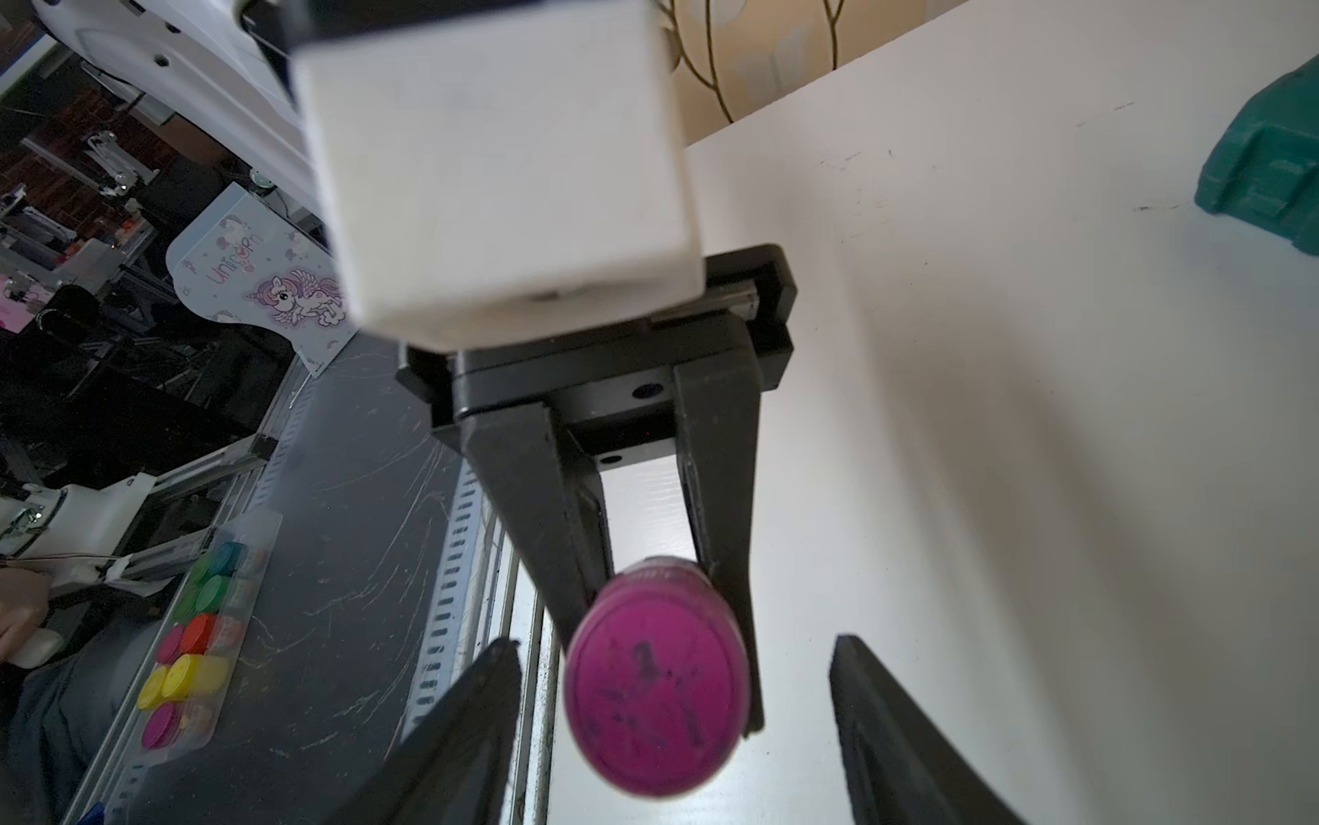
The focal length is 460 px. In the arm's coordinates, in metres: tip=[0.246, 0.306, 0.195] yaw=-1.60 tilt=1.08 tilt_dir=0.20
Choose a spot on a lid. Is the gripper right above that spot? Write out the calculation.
Lid: pixel (657, 706)
Where the gripper would land: (668, 669)
Gap right in the image ≈ 0.003 m
Gap up in the image ≈ -0.006 m
Image right, in the arm's axes = (cos(yaw), sin(yaw)) = (cos(-1.60), sin(-1.60)) = (-0.029, -1.000)
Image up, in the arm's axes = (-sin(yaw), cos(yaw)) = (1.000, -0.029)
Move = gap right × image right + gap up × image up = 0.003 × (-0.029, -1.000) + (-0.006) × (1.000, -0.029) = (-0.006, -0.003) m
Target = tip + move = (0.246, 0.306) + (-0.006, -0.003) = (0.240, 0.303) m
Length of the move = √((-0.006)² + (-0.003)²) = 0.007 m
Lined up (within 0.02 m)? 0.007 < 0.02, so yes
